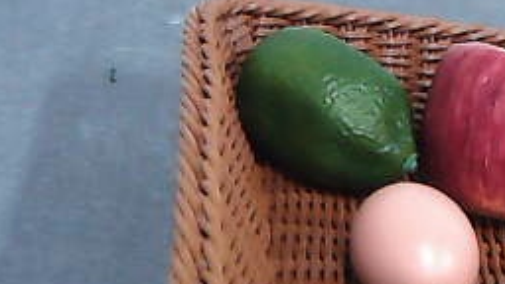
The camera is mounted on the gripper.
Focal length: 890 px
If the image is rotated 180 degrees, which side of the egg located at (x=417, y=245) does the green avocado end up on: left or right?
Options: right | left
right
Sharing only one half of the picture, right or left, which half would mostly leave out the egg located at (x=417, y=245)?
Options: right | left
left
